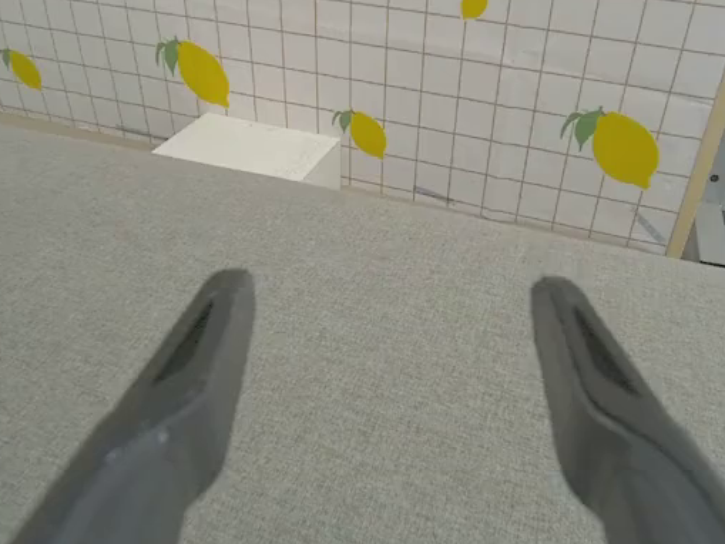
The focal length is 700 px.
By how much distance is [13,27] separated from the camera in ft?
3.514

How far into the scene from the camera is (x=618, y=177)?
2.819 ft

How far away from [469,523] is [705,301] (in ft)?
0.638

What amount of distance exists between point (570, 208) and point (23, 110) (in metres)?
0.895

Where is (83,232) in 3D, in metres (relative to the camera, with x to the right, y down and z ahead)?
(-0.152, -0.022, 0.386)

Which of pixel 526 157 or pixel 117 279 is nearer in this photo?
pixel 117 279

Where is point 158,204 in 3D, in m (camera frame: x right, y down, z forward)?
(-0.119, -0.040, 0.414)

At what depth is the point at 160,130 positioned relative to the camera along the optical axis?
1.082 m

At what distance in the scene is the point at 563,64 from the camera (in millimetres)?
806

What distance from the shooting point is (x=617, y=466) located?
0.262 feet

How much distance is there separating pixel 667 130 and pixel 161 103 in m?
0.710

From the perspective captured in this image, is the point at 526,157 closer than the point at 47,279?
No

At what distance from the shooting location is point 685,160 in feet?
2.681

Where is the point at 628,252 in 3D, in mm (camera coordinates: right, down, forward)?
(154, -11, 401)

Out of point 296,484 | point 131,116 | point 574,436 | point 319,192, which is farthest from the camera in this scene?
point 131,116

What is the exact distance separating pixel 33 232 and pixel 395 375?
0.722ft

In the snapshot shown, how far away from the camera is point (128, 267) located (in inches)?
14.11

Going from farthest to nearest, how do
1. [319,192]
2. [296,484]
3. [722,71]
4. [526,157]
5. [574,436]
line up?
[526,157] > [722,71] > [319,192] > [296,484] > [574,436]

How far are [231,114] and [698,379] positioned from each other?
2.733 feet

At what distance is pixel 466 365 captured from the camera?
31.0 cm

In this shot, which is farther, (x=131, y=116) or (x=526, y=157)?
(x=131, y=116)

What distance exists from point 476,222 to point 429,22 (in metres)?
0.498

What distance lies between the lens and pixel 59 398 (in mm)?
286
